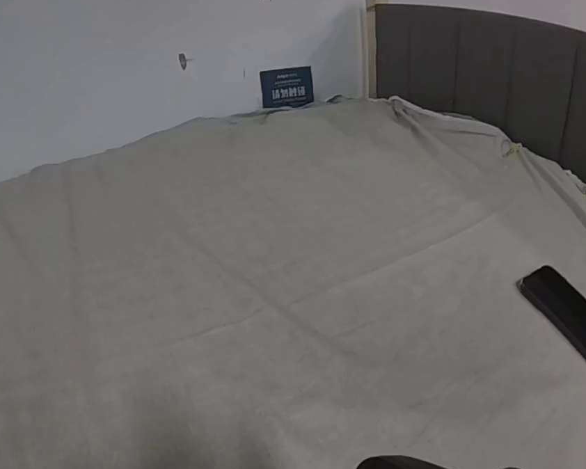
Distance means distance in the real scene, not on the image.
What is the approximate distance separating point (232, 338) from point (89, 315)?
0.157m

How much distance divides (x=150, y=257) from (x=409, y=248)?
0.327 meters

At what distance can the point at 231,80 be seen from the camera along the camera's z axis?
1.079 metres

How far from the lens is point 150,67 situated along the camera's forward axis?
0.940m

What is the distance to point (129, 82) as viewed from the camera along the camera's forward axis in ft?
3.033

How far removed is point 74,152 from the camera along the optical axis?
914mm

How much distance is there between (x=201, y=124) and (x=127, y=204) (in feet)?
1.505

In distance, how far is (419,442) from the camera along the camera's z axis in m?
0.282

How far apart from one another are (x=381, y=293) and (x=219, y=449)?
0.793ft

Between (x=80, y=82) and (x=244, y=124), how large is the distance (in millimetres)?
430

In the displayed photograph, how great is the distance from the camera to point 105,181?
68.6 cm

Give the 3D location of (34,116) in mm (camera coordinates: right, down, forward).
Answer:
(-622, -320, 820)

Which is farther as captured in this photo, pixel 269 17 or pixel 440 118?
pixel 269 17

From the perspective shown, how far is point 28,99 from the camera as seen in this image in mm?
794

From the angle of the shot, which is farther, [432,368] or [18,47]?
[18,47]

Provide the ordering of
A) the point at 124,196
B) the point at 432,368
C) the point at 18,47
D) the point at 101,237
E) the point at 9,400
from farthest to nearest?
1. the point at 18,47
2. the point at 124,196
3. the point at 101,237
4. the point at 432,368
5. the point at 9,400

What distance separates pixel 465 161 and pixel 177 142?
0.614 metres

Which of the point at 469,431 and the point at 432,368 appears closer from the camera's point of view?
the point at 469,431

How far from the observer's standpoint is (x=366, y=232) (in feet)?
1.743

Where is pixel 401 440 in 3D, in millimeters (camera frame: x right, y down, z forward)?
(96, 153, 284)

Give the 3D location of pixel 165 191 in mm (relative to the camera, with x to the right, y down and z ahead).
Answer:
(-208, -75, 636)

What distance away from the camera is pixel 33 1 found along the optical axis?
0.706 m

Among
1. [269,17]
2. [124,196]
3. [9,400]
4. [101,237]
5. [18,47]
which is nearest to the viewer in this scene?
[9,400]
